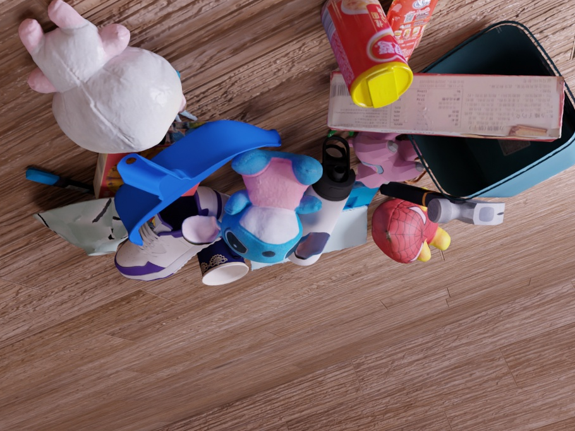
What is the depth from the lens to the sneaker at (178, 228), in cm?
93.2
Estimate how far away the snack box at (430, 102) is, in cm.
71.7
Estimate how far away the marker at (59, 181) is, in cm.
79.8
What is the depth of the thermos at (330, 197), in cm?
95.4
